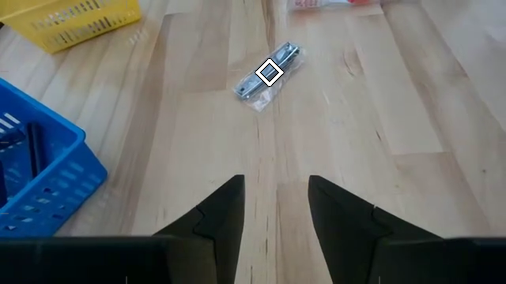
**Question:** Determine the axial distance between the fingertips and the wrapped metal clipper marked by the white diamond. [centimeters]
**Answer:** 16.6

